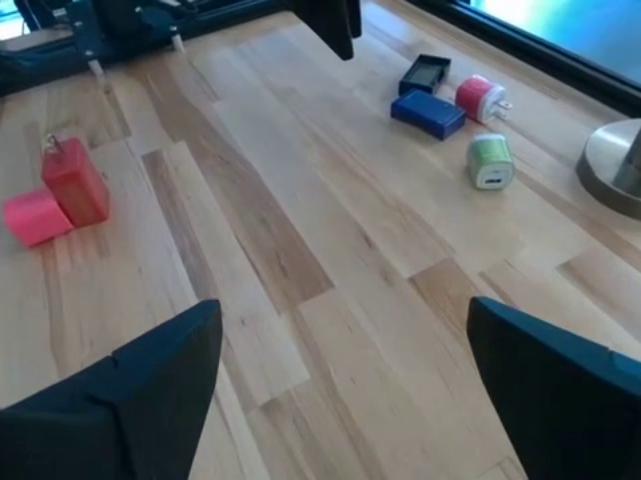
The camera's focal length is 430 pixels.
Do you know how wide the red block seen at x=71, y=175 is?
Roughly 4.1 cm
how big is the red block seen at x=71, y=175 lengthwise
Roughly 6.8 cm
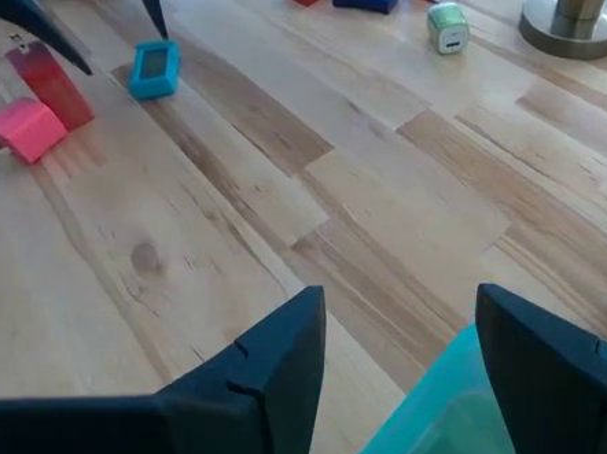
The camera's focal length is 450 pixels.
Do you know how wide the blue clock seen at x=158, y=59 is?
Roughly 3.8 cm
